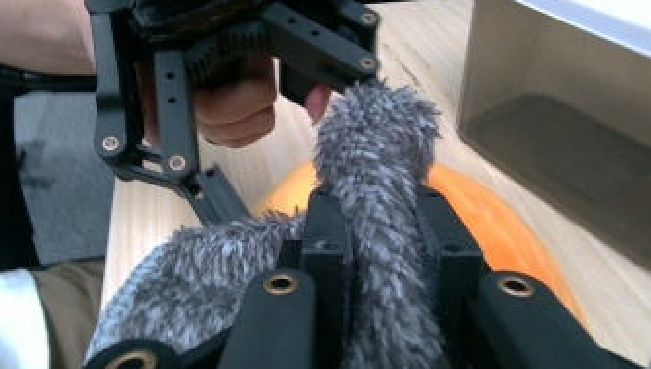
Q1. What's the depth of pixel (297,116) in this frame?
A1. 35.7 cm.

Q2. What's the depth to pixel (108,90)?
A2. 14.7 cm.

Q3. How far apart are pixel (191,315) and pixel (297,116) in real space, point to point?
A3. 29.2 cm.

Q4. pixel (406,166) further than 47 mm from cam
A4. Yes.

